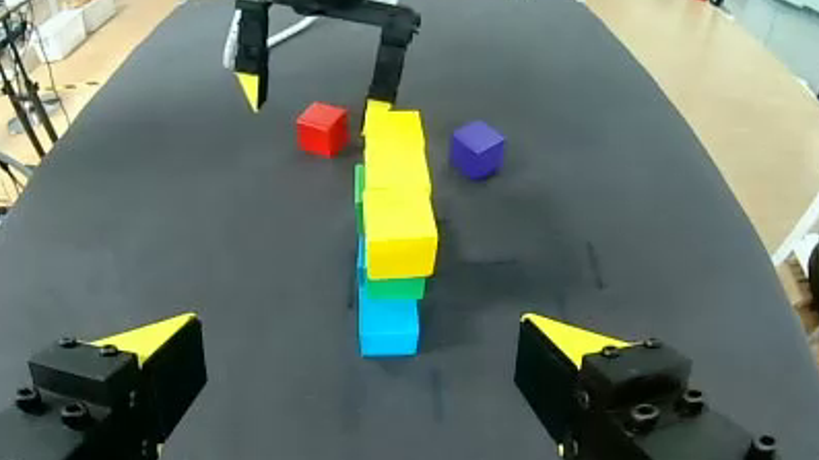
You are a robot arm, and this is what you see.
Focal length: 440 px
[request] In the image, does the yellow cube @ (397, 215) appear up or down from the purple cube @ (475, 143)?
[reply] Down
[request] If the robot picked up the red cube @ (324, 122), which horizontal direction would it need to carry it to reach the purple cube @ (475, 143)?
[reply] Right
[request] Which way does the yellow cube @ (397, 215) have to go in the picture to reach the red cube @ (324, 122)? Up or down?
[reply] Up
